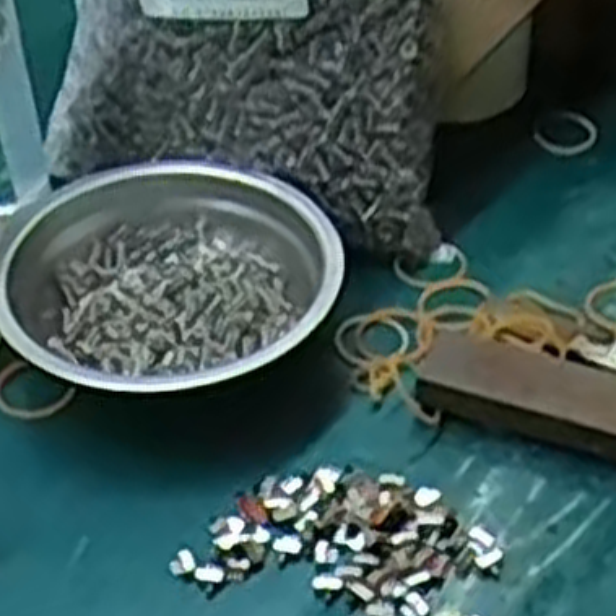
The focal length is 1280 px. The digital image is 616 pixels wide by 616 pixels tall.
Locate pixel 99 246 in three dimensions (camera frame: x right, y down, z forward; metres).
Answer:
(-0.084, -0.024, 0.545)

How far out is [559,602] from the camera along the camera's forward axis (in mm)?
414

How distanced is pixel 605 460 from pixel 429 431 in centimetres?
6.6

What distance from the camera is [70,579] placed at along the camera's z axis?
1.432 ft

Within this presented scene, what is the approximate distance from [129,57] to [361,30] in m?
0.098

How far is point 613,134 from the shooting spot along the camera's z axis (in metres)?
0.630

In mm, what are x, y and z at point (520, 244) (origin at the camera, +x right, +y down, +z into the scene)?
(94, -28, 566)

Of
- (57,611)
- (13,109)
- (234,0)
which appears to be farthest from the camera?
(13,109)

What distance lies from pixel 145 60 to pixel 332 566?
23.4cm

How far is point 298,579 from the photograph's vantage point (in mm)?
429

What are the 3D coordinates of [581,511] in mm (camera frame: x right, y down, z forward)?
(96, 72, 443)

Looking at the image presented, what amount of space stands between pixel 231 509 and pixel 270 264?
0.129 metres

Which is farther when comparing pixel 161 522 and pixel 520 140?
pixel 520 140

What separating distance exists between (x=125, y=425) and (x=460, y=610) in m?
0.154

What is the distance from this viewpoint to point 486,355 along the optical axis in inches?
19.27

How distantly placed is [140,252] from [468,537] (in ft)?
0.631

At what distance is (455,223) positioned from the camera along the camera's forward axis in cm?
57.3

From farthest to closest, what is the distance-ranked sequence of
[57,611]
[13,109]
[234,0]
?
[13,109], [234,0], [57,611]

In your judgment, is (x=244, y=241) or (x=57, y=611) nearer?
(x=57, y=611)

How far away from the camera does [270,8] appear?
1.710 feet

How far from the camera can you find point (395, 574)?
42.3 centimetres

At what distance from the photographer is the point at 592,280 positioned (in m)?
0.546
